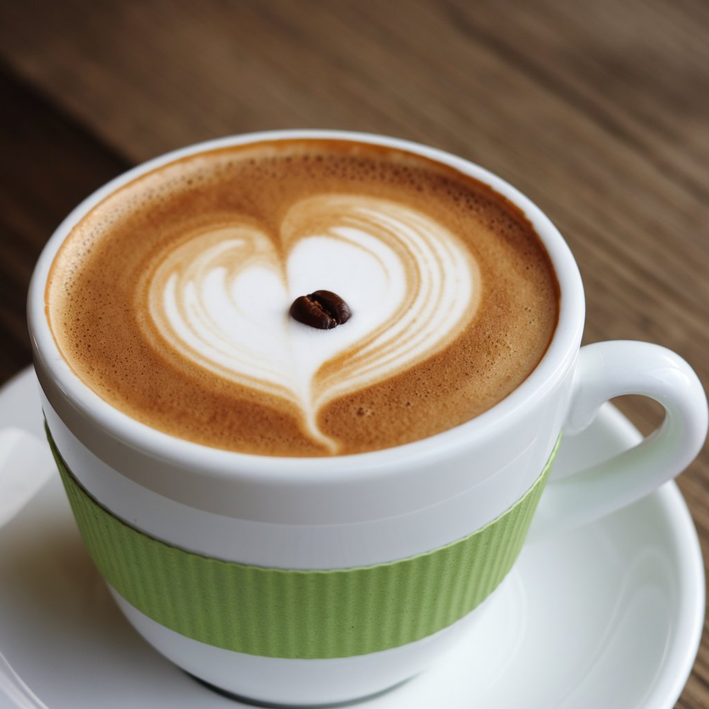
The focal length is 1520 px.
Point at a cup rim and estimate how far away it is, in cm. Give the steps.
Location: (313, 465)
Edge pixels: (36, 359), (581, 325)
Size in pixels = √((581 - 36)² + (359 - 325)²) = 546 px
Real size ≈ 8.8 cm
Distance from the camera = focal length · real size / size in pixels = 1520 · 8.8 / 546 = 24.5 cm
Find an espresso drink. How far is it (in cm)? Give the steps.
Location: (276, 246)
Edge pixels: (46, 299), (557, 295)
Size in pixels = √((557 - 46)² + (299 - 295)²) = 511 px
Real size ≈ 9.0 cm
Distance from the camera = focal length · real size / size in pixels = 1520 · 9.0 / 511 = 26.8 cm
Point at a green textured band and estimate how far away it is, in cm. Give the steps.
Location: (299, 593)
Edge pixels: (108, 582), (491, 589)
Size in pixels = √((491 - 108)² + (589 - 582)²) = 383 px
Real size ≈ 6.5 cm
Distance from the camera = focal length · real size / size in pixels = 1520 · 6.5 / 383 = 25.8 cm
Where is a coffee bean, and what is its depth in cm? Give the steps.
Location: (320, 310)
Edge pixels: (291, 308), (351, 313)
Size in pixels = √((351 - 291)² + (313 - 308)²) = 60 px
Real size ≈ 1.0 cm
Distance from the camera = focal length · real size / size in pixels = 1520 · 1.0 / 60 = 25.3 cm
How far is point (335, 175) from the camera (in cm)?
29.6
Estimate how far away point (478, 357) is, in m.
0.257
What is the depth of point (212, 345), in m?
0.258
